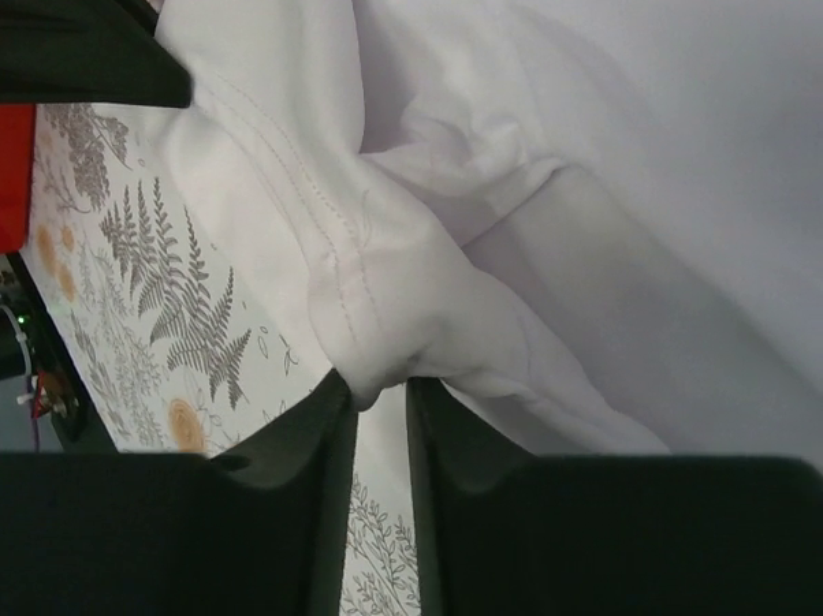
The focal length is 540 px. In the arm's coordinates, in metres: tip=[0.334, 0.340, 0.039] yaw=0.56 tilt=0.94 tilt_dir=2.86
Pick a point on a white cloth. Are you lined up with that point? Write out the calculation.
White cloth: at (387, 111)
Where the gripper would land if lowered vertically: (429, 345)
Gap right in the image ≈ -0.009 m
Gap up in the image ≈ 0.068 m
Image right, in the arm's axes = (cos(yaw), sin(yaw)) = (cos(0.56), sin(0.56)) = (0.847, 0.531)
Image up, in the arm's axes = (-sin(yaw), cos(yaw)) = (-0.531, 0.847)
Move = gap right × image right + gap up × image up = -0.009 × (0.847, 0.531) + 0.068 × (-0.531, 0.847) = (-0.044, 0.053) m
New position = tip + move = (0.334, 0.340) + (-0.044, 0.053) = (0.290, 0.393) m
Distance to move = √((-0.044)² + 0.053²) = 0.069 m
Lined up (within 0.02 m)? 0.069 ≥ 0.02, so no
